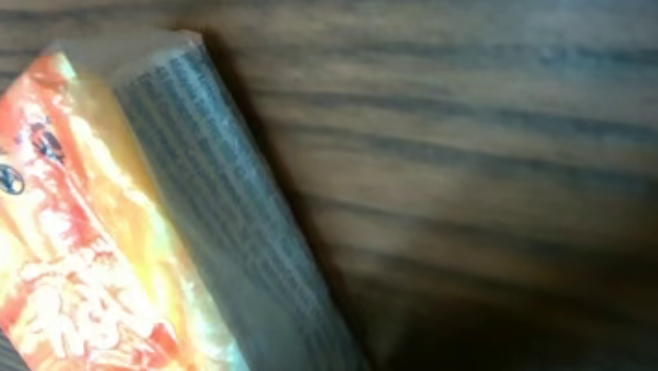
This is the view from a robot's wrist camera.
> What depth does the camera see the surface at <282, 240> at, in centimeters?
8 centimeters
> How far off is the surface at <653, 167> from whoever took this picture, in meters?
0.06 meters
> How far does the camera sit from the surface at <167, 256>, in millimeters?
72 millimeters
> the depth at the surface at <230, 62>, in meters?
0.08 meters
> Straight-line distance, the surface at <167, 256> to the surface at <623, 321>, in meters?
0.05 meters
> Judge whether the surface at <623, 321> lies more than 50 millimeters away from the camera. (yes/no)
yes
